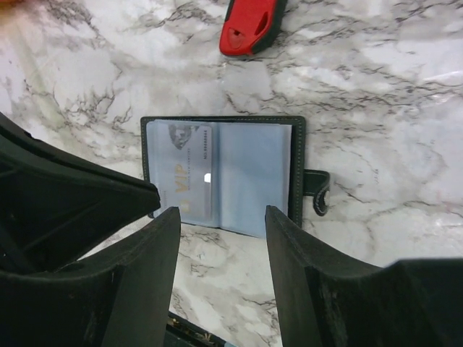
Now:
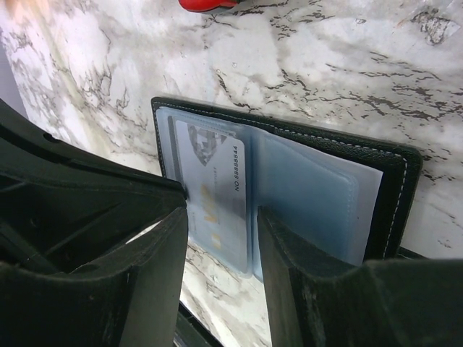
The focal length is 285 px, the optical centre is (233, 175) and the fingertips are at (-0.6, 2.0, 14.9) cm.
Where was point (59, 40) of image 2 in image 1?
[47, 68]
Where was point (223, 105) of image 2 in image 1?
[226, 113]
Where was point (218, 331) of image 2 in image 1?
[197, 314]
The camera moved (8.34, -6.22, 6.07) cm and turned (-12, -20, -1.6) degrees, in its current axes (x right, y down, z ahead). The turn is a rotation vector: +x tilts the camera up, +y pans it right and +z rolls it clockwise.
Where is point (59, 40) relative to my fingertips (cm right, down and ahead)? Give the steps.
Match in image 1: (47, 68)
Lens distortion: small
Corrected for the turn = (47, 68) rotated by (12, 20, 1.6) degrees = (159, 12)
Shift in x = 159 − 59 = 100 px
Pixels from centre = 159 − 233 = -74 px
Depth = (focal length × move right − pixels from centre × move ahead) / shift = (285 × 8.34 − (-74) × 6.07) / 100 = (2376.9 − (-449.18)) / 100 = 2826.08 / 100 = 28.3 cm
Right of the camera ≈ -17.5 cm
Down from the camera ≈ -13.6 cm
From the fingertips = (right, down, depth) − fingertips = (-17.5, -13.6, 28.3) − (-0.6, 2.0, 14.9) = (-16.9, -15.6, 13.4) cm
Would closing now pinch that exact spot? no
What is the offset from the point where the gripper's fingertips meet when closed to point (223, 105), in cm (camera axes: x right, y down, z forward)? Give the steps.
Match in image 1: (226, 113)
Lens distortion: small
Corrected for the turn = (226, 113) rotated by (12, 20, 1.6) degrees = (336, 41)
Shift in x = 336 − 223 = 113 px
Pixels from centre = 336 − 233 = 103 px
Depth = (focal length × move right − pixels from centre × move ahead) / shift = (285 × 8.34 − 103 × 6.07) / 113 = (2376.9 − 625.21) / 113 = 1751.69 / 113 = 15.5 cm
Right of the camera = (x − centre x) × depth / focal length = (223 − 233) × 15.5 / 285 = -0.5 cm
Down from the camera = (y − centre y) × depth / focal length = (105 − 175) × 15.5 / 285 = -3.8 cm
From the fingertips = (right, down, depth) − fingertips = (-0.5, -3.8, 15.5) − (-0.6, 2.0, 14.9) = (0.1, -5.8, 0.6) cm
Would closing now pinch that exact spot? no
